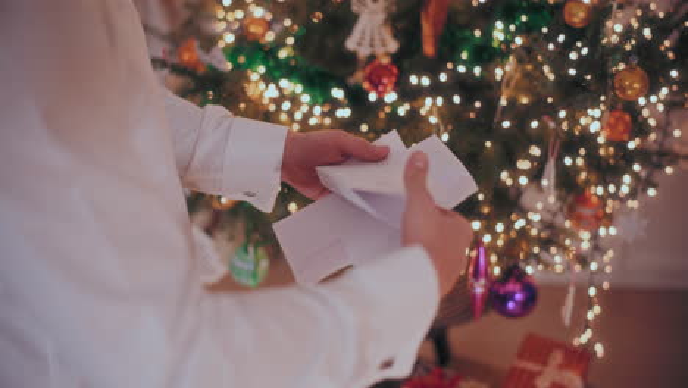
Hey, how wide's the purple bauble at (513,293)? Report lengths in millimeters. Just the number.
81
From this photo, how wide is the hanging ornament at (478,281)? Report lengths in millimeters. Just the number.
28
Give your best guess for how wide the shirt cuff at (253,162) is. Report lengths in millimeters. Just the number.
66
If you measured straight from the purple bauble at (513,293) to the hanging ornament at (478,281) with a ruler, what would you get? Report lengths in millimeters. Just the number.
90
In the real world, how long is the hanging ornament at (478,281)? Report lengths in millimeters. Just the number.
113
Which sits further from the lens, the shirt cuff at (253,162) or the hanging ornament at (478,281)?
hanging ornament
